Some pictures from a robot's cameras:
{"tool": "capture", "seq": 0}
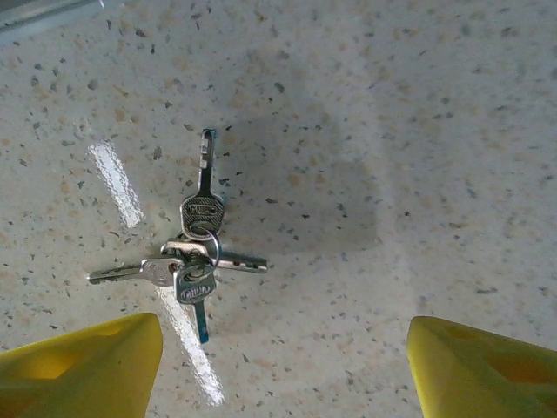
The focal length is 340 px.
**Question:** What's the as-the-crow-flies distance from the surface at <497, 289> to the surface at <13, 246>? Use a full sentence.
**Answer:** Going straight from the surface at <497, 289> to the surface at <13, 246> covers 18.1 centimetres.

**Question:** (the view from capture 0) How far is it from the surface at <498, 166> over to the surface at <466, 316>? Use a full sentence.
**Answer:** The Euclidean distance from the surface at <498, 166> to the surface at <466, 316> measures 6.2 centimetres.

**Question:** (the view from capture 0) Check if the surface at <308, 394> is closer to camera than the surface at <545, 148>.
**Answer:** no

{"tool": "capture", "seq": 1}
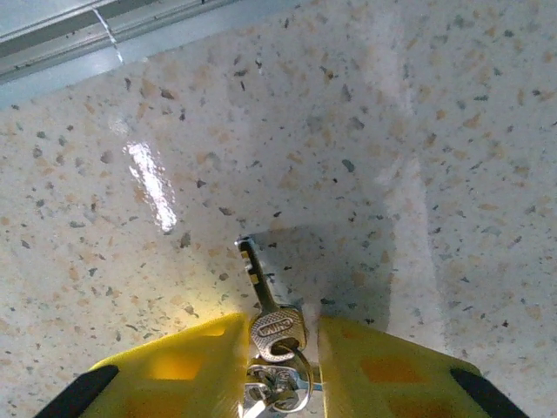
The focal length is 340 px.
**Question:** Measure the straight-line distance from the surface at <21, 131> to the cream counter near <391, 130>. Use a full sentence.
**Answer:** A string stretched from the surface at <21, 131> to the cream counter near <391, 130> would measure 8.7 centimetres.

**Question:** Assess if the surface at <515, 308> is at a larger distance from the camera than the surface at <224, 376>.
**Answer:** yes

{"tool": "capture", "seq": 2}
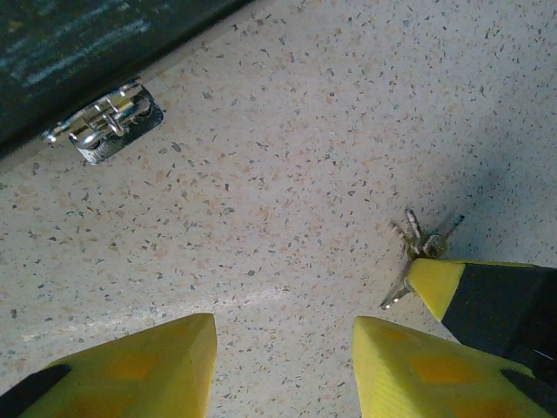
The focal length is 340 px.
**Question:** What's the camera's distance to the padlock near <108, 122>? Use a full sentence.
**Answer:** The distance between the lens and the padlock near <108, 122> is 8.5 centimetres.

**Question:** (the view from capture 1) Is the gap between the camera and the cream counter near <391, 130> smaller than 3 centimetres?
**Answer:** no

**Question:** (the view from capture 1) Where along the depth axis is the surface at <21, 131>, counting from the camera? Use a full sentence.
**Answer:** The surface at <21, 131> sits 8.0 centimetres from the camera.

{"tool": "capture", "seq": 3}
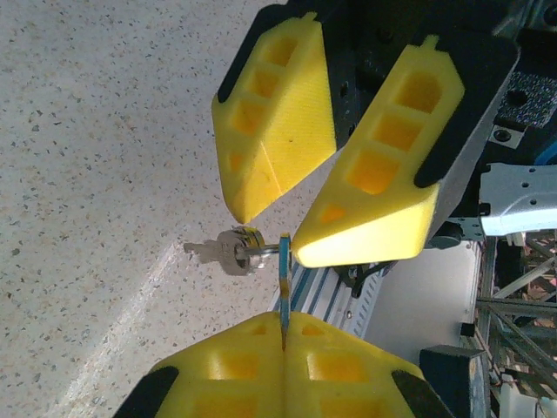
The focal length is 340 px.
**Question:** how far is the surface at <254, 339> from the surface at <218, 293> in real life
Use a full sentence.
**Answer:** The real-world distance between the surface at <218, 293> and the surface at <254, 339> is approximately 21.5 centimetres.

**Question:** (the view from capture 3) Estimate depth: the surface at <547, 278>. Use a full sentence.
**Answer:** The distance from the camera to the surface at <547, 278> is 366.4 centimetres.

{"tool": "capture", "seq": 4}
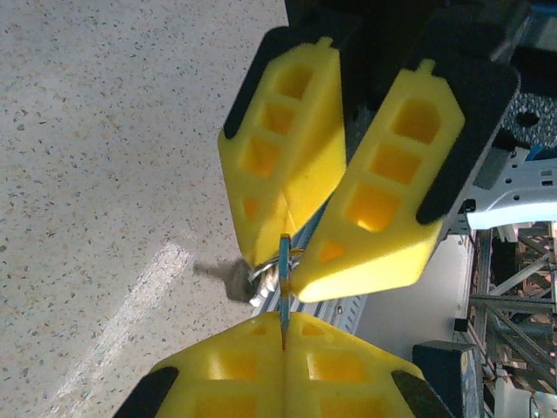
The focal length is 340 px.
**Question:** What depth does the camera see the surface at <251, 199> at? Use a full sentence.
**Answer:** The surface at <251, 199> sits 9.4 centimetres from the camera.

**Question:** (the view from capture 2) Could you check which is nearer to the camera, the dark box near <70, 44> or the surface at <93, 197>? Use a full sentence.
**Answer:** Comparing the dark box near <70, 44> with the surface at <93, 197>, the nearer to the camera is the dark box near <70, 44>.

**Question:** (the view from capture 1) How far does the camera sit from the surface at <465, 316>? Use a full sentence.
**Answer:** The picture puts the surface at <465, 316> at a depth of 9.1 centimetres.

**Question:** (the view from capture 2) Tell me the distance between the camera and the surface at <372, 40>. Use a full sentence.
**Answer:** The camera is separated from the surface at <372, 40> by 17.4 centimetres.

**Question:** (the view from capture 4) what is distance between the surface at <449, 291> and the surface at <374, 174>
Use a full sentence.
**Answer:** Going straight from the surface at <449, 291> to the surface at <374, 174> covers 77.5 centimetres.

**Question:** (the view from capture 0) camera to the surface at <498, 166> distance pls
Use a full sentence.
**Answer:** Measured from the camera, the surface at <498, 166> is 11.7 centimetres away.

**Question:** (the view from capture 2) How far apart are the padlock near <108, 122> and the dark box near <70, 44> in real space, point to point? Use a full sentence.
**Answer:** Between the padlock near <108, 122> and the dark box near <70, 44>, the distance is 2.9 centimetres.

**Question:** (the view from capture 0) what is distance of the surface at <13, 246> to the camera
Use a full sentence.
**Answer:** The depth of the surface at <13, 246> is 11.7 centimetres.

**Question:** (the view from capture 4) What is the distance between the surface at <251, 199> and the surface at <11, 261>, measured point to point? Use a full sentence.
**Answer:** Measured in 3D, the distance from the surface at <251, 199> to the surface at <11, 261> is 17.6 centimetres.

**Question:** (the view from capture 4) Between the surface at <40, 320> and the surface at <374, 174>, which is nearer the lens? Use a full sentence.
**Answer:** Of the surface at <374, 174> and the surface at <40, 320>, the one in front from the camera's view is the surface at <374, 174>.

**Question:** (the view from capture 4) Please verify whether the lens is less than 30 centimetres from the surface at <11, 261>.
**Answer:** yes

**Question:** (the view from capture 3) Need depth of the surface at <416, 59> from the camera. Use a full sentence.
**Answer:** Looking through the camera, the surface at <416, 59> is about 8.6 centimetres away.

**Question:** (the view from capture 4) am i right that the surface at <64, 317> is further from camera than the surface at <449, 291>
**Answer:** no

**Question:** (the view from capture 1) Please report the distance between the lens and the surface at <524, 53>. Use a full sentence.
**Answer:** The surface at <524, 53> lies at roughly 7.0 centimetres from the camera.

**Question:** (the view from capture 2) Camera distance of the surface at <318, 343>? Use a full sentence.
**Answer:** The distance between the lens and the surface at <318, 343> is 21.0 centimetres.

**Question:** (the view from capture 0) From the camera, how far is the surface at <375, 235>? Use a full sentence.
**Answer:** The distance from the camera to the surface at <375, 235> is 12.3 centimetres.

